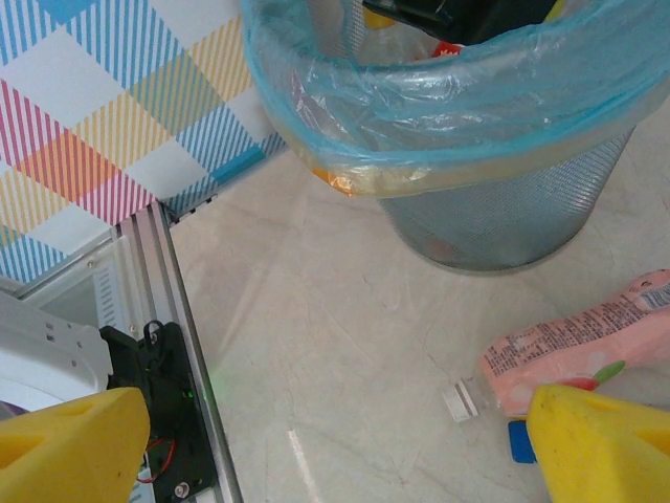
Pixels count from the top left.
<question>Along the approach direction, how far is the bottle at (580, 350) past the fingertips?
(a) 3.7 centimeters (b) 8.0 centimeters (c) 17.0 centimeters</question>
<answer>c</answer>
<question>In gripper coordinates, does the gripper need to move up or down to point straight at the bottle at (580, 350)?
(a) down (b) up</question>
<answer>a</answer>
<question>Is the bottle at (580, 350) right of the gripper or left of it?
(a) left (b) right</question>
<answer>b</answer>
